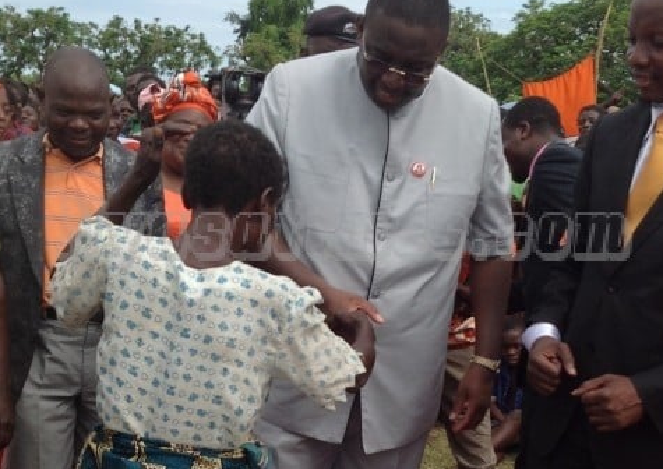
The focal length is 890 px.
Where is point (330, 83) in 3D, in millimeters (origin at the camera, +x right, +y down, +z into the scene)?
(-4, -456, 2694)

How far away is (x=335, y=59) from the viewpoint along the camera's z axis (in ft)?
9.02

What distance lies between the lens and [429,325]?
107 inches

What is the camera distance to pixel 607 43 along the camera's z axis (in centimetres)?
2516

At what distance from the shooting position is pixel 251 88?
5.50 meters

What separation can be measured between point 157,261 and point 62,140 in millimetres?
1216

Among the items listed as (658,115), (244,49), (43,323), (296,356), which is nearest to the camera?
(296,356)

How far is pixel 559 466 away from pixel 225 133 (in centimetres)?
140

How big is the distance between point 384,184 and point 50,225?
117 cm

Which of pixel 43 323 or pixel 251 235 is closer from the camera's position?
pixel 251 235

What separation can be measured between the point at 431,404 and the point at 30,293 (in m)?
1.35

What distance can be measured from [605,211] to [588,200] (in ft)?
0.53

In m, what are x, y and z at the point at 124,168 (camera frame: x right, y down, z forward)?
(-0.73, -0.24, 3.19)

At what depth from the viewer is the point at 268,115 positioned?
267 centimetres

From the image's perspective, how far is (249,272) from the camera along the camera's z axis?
2051 mm

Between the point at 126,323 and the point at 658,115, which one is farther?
the point at 658,115

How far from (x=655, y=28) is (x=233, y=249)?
1.26m

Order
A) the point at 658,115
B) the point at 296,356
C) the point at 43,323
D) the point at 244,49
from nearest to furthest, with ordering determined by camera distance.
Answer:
the point at 296,356, the point at 658,115, the point at 43,323, the point at 244,49

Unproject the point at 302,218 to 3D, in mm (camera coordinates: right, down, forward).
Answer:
(-86, -47, 2624)

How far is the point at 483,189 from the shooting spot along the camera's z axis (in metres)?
2.74

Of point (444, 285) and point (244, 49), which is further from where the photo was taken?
point (244, 49)

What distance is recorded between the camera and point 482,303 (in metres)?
2.82

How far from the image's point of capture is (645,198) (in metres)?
2.43
